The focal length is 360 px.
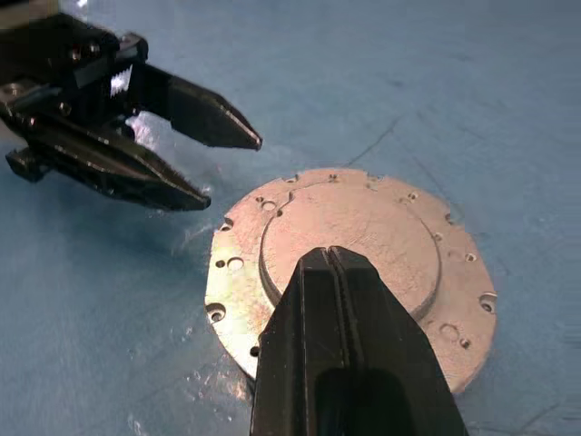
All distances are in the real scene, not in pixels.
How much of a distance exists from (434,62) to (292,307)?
0.287m

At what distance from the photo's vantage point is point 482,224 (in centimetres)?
18.3

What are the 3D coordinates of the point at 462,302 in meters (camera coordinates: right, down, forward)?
(0.055, 0.026, 0.109)

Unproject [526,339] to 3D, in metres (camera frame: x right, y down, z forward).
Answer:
(0.099, 0.050, 0.145)

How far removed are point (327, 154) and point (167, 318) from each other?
131 mm

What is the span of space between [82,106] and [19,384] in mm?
117

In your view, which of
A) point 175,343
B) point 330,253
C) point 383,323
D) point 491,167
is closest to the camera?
point 383,323

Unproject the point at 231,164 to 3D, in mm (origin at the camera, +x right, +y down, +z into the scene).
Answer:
(-33, -33, 219)

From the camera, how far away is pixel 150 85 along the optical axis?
0.569 ft

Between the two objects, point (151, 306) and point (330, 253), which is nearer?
point (330, 253)

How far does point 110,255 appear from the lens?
0.596 ft

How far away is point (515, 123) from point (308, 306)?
0.233 metres

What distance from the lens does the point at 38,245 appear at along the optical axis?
0.615 ft

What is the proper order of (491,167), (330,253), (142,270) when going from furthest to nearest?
(491,167)
(142,270)
(330,253)

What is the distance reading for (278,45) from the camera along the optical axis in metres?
0.317

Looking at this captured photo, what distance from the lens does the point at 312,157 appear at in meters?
0.221

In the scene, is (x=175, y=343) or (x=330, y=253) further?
(x=175, y=343)

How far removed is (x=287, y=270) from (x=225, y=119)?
88mm

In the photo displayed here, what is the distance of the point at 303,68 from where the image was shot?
0.289 m

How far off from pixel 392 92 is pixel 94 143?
210 millimetres

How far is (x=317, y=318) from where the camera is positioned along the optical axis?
6.7 cm

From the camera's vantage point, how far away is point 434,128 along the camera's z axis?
0.768ft

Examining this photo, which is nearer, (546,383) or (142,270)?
(546,383)
